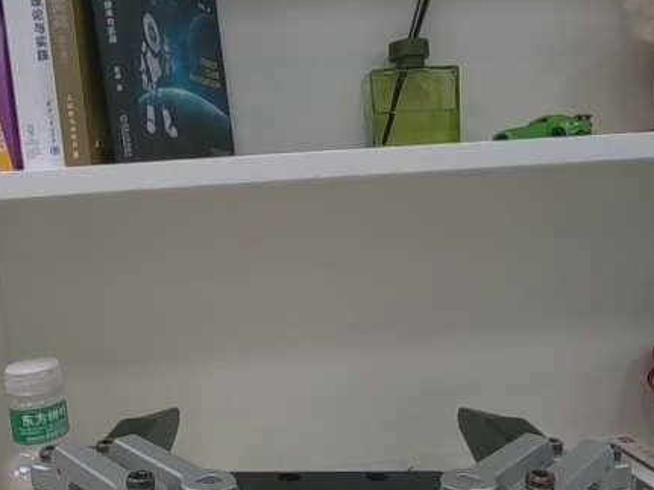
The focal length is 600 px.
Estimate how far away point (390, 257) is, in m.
0.66
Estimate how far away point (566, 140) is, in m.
0.41
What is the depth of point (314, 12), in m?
0.61
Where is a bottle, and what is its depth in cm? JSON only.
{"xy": [410, 96], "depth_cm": 60.0}
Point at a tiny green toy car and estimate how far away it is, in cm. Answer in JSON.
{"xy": [551, 126], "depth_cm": 49.3}
